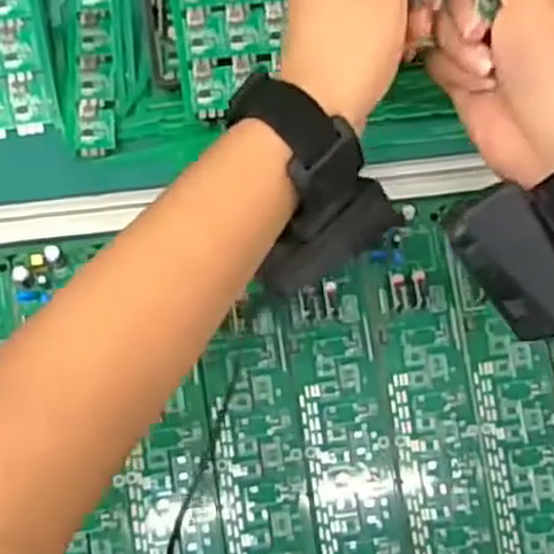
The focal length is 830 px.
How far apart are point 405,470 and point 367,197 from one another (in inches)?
6.06

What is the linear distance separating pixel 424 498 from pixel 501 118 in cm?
20.2

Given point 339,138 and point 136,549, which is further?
point 136,549

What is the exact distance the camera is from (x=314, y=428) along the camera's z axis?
44.8 cm

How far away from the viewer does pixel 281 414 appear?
0.450 metres

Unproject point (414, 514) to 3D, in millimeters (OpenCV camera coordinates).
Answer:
(75, 129, 439)

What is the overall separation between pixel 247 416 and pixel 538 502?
0.545ft

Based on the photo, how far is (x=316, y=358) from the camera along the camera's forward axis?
18.03 inches

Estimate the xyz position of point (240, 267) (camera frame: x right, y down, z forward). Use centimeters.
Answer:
(-1.4, -0.3, 34.4)

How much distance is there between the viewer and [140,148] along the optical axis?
0.473m

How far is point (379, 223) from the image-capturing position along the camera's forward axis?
0.395m

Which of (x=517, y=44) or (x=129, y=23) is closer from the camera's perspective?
(x=517, y=44)

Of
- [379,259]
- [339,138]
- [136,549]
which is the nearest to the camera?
[339,138]

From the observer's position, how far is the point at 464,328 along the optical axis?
466 millimetres

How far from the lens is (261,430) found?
17.61 inches

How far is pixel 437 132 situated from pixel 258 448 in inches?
7.93

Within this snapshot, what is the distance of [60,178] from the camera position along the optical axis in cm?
47.2

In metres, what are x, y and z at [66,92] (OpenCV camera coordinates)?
(-0.114, -0.098, 0.474)

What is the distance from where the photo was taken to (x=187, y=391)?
45.0 cm

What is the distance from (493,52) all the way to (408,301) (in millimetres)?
148

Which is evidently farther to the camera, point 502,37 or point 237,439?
point 237,439

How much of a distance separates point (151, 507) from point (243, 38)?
25.0 centimetres

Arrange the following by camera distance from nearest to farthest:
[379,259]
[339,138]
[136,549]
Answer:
[339,138]
[136,549]
[379,259]
